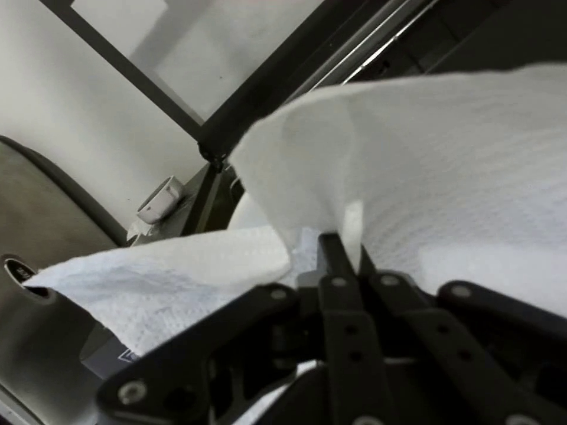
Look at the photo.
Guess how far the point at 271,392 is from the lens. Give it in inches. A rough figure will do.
5

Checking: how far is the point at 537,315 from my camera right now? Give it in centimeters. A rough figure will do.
11

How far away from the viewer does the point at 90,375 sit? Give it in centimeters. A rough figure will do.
32

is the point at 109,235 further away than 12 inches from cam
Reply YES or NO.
YES.

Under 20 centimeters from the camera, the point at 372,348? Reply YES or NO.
YES.

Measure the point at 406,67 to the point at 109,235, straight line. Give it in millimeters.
296

